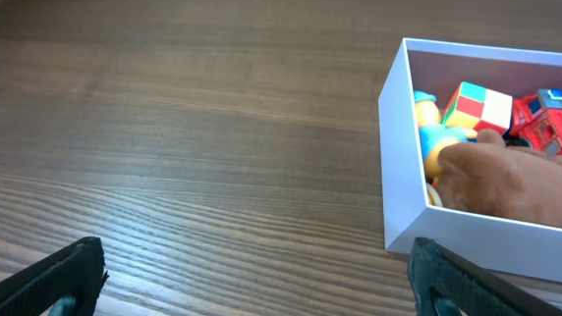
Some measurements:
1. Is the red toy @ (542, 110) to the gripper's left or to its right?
right
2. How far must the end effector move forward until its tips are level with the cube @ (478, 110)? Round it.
23 cm
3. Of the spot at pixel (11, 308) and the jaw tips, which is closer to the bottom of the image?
the spot at pixel (11, 308)
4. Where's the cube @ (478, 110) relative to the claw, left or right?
right
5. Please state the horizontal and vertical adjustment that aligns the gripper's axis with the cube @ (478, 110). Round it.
right: 22 cm, down: 4 cm
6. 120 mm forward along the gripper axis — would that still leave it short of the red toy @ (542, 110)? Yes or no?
yes
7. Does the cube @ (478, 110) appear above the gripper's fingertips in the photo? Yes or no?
yes
